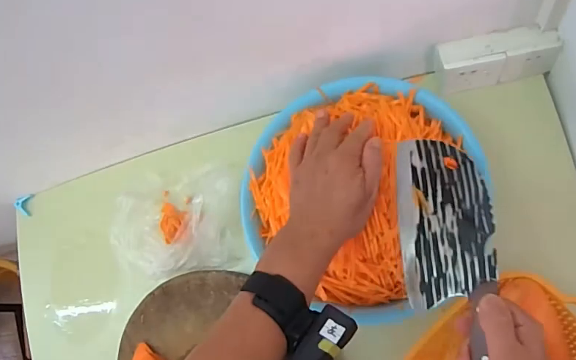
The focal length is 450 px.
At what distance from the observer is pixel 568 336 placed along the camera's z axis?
447 millimetres

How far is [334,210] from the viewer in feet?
1.33

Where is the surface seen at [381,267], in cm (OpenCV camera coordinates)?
(9.7, 9.2, 46.3)

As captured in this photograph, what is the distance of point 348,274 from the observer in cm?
47.2

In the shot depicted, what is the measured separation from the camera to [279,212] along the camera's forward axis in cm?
50.8

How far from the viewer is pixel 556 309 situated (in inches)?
17.32

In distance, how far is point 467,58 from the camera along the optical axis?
20.46 inches

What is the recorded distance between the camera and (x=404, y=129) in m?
0.48

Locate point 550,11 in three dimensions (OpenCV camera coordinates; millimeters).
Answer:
(303, -205, 443)

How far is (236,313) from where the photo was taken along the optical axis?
359 millimetres

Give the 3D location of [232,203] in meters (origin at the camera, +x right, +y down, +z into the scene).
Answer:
(-0.077, 0.031, 0.618)

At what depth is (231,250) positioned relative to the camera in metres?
0.61
